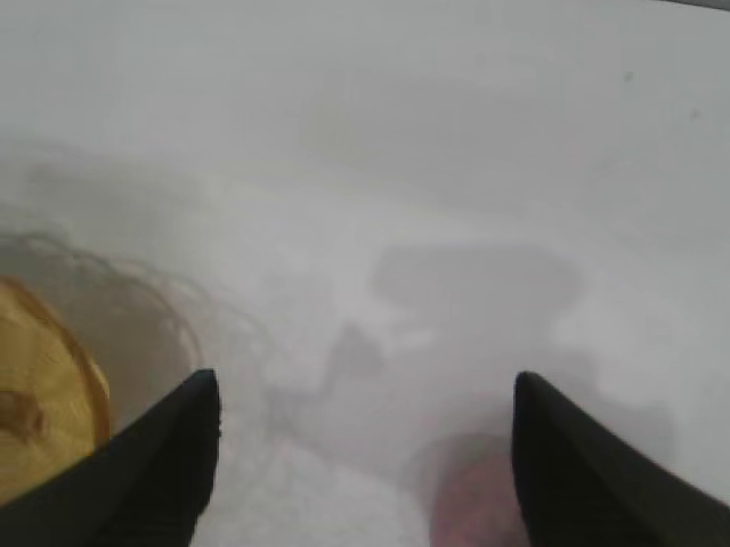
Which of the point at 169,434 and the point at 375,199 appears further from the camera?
the point at 375,199

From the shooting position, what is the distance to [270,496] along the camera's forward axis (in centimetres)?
28.9

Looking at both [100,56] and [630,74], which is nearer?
[630,74]

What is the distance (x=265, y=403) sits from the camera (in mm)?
298

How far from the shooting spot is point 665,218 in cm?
27.9

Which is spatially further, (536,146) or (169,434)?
(536,146)

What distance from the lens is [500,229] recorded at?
0.293 metres

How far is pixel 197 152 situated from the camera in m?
0.333

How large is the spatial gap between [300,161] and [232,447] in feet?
0.505

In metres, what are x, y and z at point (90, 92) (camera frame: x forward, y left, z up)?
(0.354, 0.166, 0.101)

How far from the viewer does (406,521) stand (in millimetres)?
275

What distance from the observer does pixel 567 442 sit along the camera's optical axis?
0.093 m

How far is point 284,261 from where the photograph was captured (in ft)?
1.020

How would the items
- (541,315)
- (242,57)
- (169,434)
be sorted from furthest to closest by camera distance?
(242,57)
(541,315)
(169,434)

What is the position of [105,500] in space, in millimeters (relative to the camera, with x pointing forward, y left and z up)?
(75, 33, -30)

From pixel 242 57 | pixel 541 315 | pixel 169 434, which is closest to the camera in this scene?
pixel 169 434

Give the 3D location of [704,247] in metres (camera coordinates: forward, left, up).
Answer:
(0.273, -0.155, 0.006)

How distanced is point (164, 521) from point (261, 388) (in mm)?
211

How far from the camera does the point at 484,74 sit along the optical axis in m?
0.310

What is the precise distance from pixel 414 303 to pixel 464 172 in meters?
0.073

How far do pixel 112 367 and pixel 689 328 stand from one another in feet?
0.949

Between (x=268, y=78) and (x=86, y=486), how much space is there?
0.947 feet

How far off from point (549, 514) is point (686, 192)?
0.228 meters
